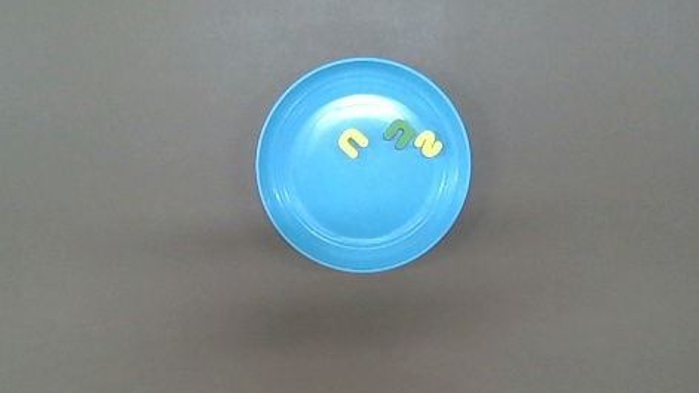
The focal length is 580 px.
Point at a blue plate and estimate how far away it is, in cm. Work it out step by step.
Location: (364, 153)
Edge pixels: (363, 58), (363, 272)
Size in the image = 272 - 58 = 214 px
Actual size ~ 19.7 cm
Depth = focal length * actual size / size in the image = 580 * 19.7 / 214 = 53.4 cm
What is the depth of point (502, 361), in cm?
59.5
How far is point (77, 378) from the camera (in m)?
0.612
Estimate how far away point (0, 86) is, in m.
0.543
